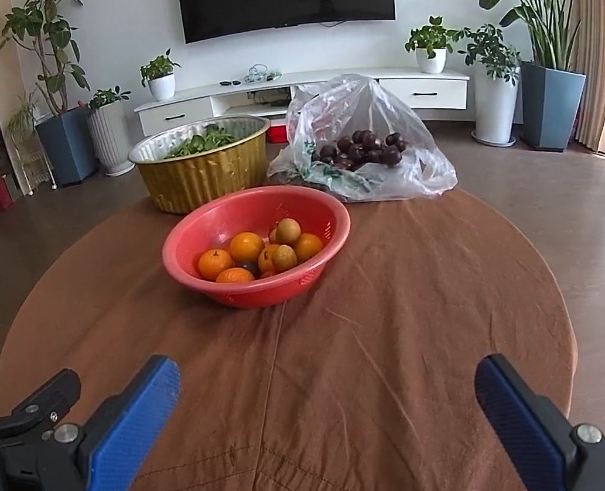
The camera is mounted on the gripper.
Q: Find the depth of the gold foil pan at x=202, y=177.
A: 0.496 m
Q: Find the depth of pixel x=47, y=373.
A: 0.291 m
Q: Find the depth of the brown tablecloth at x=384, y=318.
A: 0.319 m
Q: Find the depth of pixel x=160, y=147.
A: 0.626 m
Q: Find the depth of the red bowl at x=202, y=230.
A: 0.414 m
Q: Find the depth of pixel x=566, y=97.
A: 1.578 m
